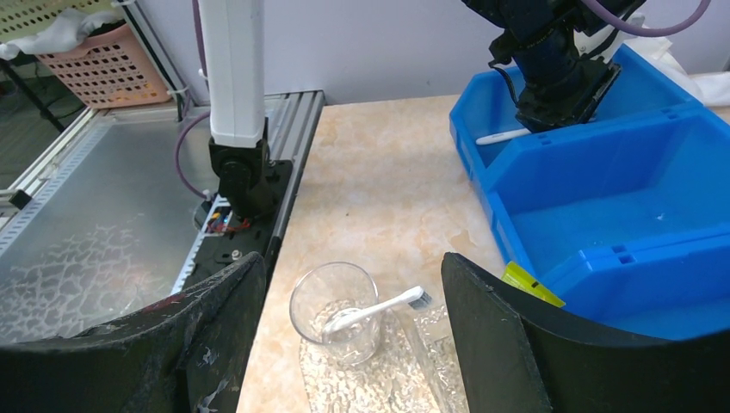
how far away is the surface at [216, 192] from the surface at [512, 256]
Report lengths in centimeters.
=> 45.8
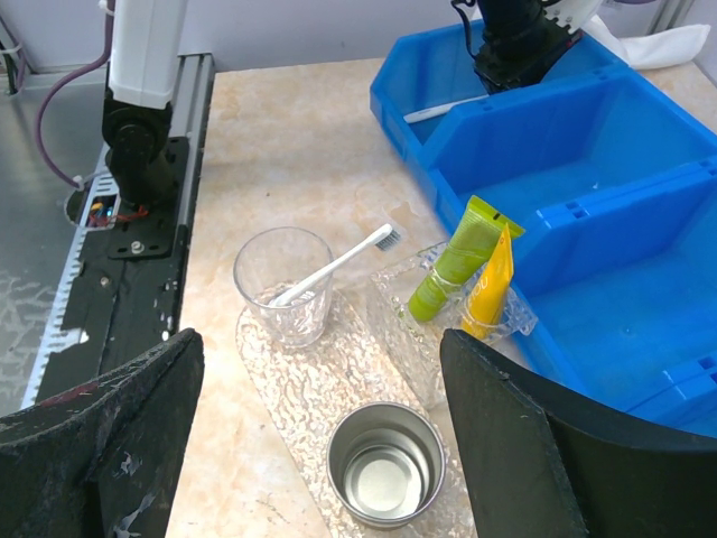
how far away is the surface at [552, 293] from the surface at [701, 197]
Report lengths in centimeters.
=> 15.2
